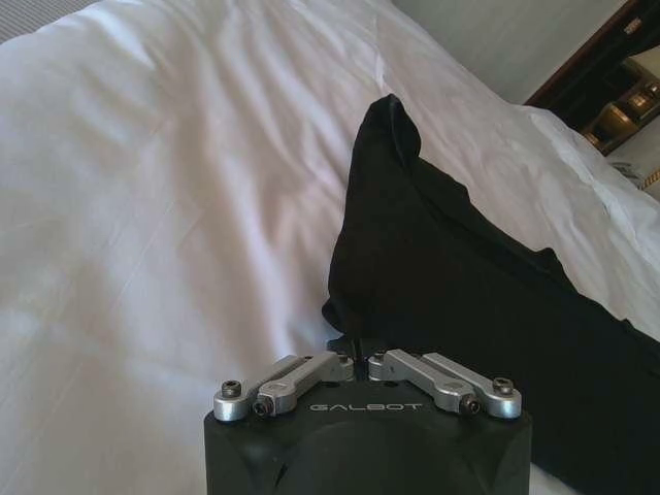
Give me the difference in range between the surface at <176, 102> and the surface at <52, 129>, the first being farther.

Around 8.1 cm.

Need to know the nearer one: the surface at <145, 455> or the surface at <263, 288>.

The surface at <145, 455>.

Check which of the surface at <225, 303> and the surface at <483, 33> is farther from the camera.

The surface at <483, 33>.

